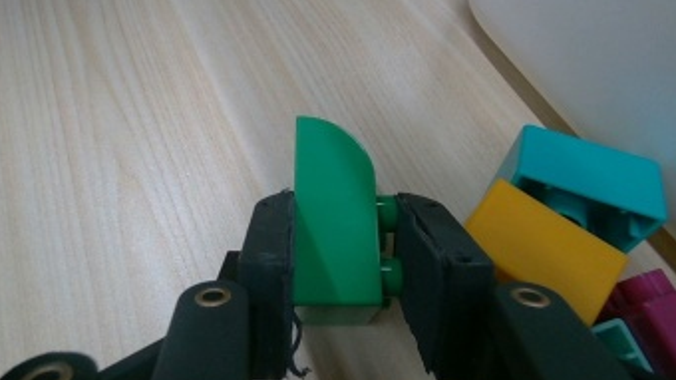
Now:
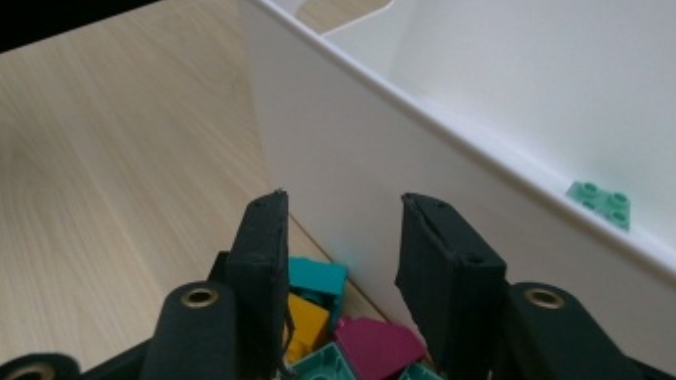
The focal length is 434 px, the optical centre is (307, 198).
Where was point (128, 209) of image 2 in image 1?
[207, 14]
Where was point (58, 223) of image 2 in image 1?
[98, 24]
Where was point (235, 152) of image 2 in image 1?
out of view
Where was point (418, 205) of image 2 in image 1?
on the gripper
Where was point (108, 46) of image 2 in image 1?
out of view
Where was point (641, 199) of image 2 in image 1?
out of view
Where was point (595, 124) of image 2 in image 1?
out of view
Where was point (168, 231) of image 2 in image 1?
[270, 57]
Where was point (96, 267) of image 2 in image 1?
[151, 100]
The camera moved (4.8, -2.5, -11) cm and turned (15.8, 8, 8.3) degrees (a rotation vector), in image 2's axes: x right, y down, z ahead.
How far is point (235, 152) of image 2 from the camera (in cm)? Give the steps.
In image 1: out of view, so can't triangulate
Depth ≈ 32.0 cm
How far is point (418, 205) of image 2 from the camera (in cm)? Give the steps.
In image 1: it moves with the camera, so can't triangulate
Depth ≈ 9.2 cm
